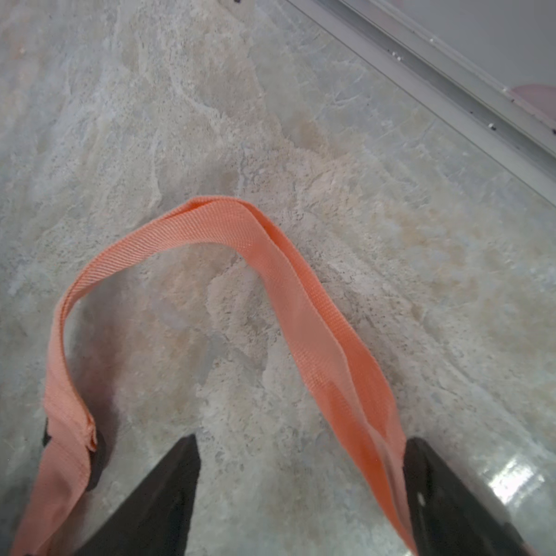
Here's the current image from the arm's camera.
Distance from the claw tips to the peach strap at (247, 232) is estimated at 9.3 cm.
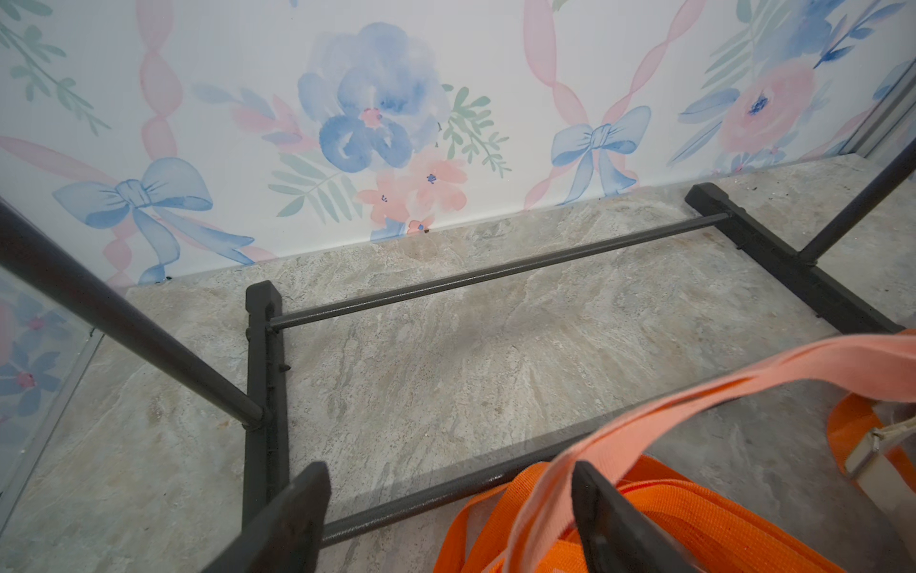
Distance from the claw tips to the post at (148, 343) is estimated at 17.9 cm.
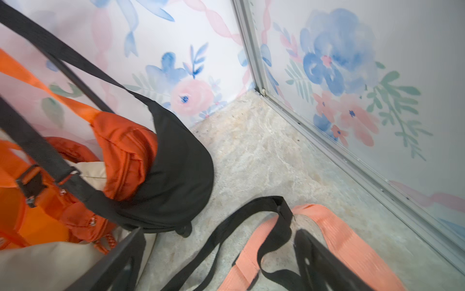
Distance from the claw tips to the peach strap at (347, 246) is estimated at 22.4 cm.
